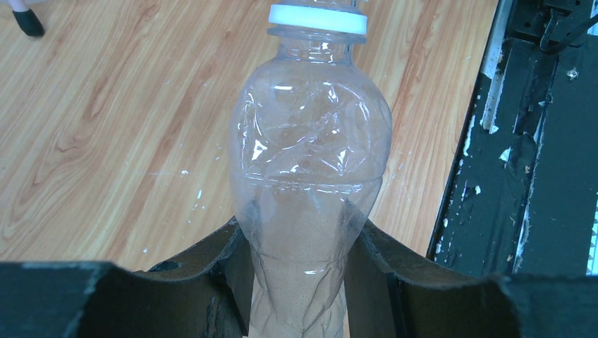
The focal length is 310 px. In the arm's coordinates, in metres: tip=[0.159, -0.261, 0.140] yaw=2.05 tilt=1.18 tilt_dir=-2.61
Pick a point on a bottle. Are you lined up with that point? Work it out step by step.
Bottle: pixel (310, 127)
Going straight down, the gripper lands at: (301, 207)
Gap right in the image ≈ 0.010 m
Gap up in the image ≈ 0.012 m
Image right, in the arm's axes = (cos(yaw), sin(yaw)) = (cos(2.05), sin(2.05)) = (-0.461, 0.887)
Image up, in the arm's axes = (-sin(yaw), cos(yaw)) = (-0.887, -0.461)
Move = gap right × image right + gap up × image up = 0.010 × (-0.461, 0.887) + 0.012 × (-0.887, -0.461) = (-0.015, 0.003) m
Goal = tip + move = (0.159, -0.261) + (-0.015, 0.003) = (0.144, -0.258) m
Distance to move = √((-0.015)² + 0.003²) = 0.015 m
Lined up (within 0.02 m)? 0.015 < 0.02, so yes
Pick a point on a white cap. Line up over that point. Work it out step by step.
White cap: pixel (314, 17)
Going straight down, the gripper lands at: (301, 207)
Gap right in the image ≈ 0.011 m
Gap up in the image ≈ 0.039 m
Image right, in the arm's axes = (cos(yaw), sin(yaw)) = (cos(2.05), sin(2.05)) = (-0.461, 0.887)
Image up, in the arm's axes = (-sin(yaw), cos(yaw)) = (-0.887, -0.461)
Move = gap right × image right + gap up × image up = 0.011 × (-0.461, 0.887) + 0.039 × (-0.887, -0.461) = (-0.040, -0.008) m
Goal = tip + move = (0.159, -0.261) + (-0.040, -0.008) = (0.119, -0.269) m
Distance to move = √((-0.040)² + (-0.008)²) = 0.041 m
Lined up already (within 0.02 m)? 0.041 ≥ 0.02, so no
